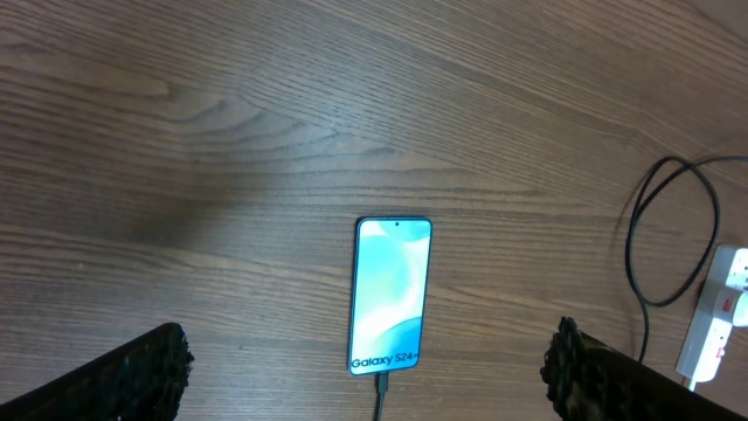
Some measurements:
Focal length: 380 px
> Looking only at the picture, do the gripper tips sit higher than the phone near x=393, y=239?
no
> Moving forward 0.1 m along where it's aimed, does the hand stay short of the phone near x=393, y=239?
yes
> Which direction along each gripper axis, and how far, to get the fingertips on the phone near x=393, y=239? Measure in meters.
right by 0.017 m, then down by 0.108 m, then forward by 0.238 m
